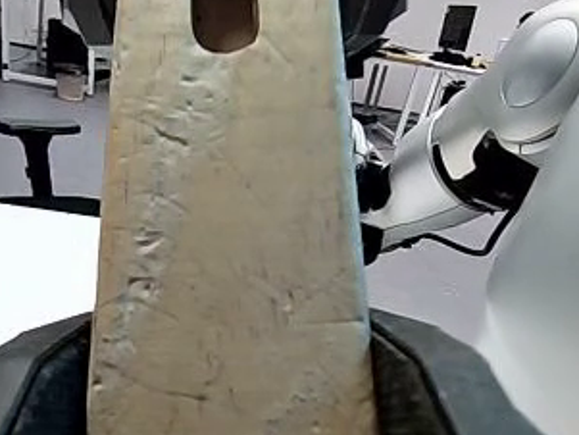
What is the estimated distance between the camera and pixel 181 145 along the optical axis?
0.087m

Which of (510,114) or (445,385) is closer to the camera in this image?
(445,385)

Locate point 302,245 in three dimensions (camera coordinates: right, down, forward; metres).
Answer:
(0.002, 0.004, 0.082)

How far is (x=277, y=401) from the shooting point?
7.4 cm

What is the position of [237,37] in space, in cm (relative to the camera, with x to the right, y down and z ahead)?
(-0.9, -3.1, 10.4)

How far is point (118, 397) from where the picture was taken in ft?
0.235

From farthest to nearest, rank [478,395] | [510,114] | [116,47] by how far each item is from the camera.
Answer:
[510,114] > [116,47] > [478,395]

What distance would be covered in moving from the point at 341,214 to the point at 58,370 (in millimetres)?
44

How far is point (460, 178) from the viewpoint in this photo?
413 mm

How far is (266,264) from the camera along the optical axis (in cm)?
8.1

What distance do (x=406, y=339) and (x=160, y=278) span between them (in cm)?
3.4

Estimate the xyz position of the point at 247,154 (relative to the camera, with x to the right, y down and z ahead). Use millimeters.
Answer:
(-6, -9, 87)

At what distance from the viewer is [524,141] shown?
35.8 cm

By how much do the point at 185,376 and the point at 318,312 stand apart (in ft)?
0.065

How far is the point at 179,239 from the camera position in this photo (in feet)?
0.268

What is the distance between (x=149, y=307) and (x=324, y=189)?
30 millimetres

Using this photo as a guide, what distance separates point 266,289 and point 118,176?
28mm

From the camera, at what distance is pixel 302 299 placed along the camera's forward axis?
0.261 ft

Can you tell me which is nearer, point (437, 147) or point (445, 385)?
point (445, 385)

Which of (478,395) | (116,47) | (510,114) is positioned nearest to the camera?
(478,395)

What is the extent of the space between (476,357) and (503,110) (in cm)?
32.2

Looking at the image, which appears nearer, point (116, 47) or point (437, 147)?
point (116, 47)

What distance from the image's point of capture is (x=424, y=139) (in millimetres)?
442
